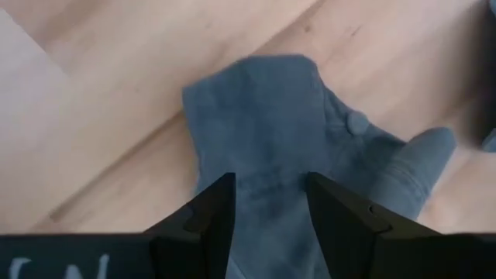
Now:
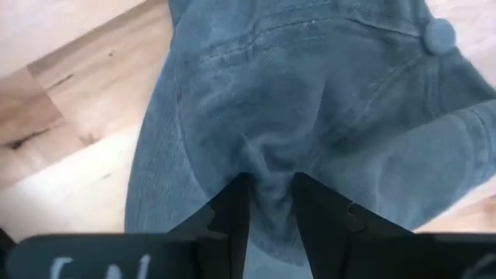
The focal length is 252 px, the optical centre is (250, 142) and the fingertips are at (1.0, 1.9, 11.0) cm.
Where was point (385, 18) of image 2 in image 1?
[324, 120]
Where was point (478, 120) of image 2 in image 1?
[404, 175]
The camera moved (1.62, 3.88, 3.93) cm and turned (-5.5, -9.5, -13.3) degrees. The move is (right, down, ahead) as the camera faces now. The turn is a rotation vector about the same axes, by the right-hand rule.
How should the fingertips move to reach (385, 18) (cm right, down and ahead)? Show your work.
Match in image 1: (324, 120)
Lens distortion: small
Corrected for the turn = (324, 120) rotated by (5.5, 9.5, 13.3) degrees = (379, 117)
Disparity in y = 117 − 18 = 99 px
Pixels from centre = 117 − 142 = -25 px
Depth = (focal length × move down − pixels from centre × move ahead) / disparity = (252 × 3.88 − (-25) × 3.93) / 99 = (977.76 − (-98.25)) / 99 = 1076.01 / 99 = 10.9 cm
Right of the camera = (x − centre x) × depth / focal length = (385 − 250) × 10.9 / 252 = 5.8 cm
Down from the camera = (y − centre y) × depth / focal length = (18 − 142) × 10.9 / 252 = -5.4 cm
Offset = (right, down, depth) − fingertips = (5.8, -5.4, 10.9) − (1.0, 1.9, 11.0) = (4.8, -7.3, -0.1) cm
If I closed now, would that point be between the fingertips? no
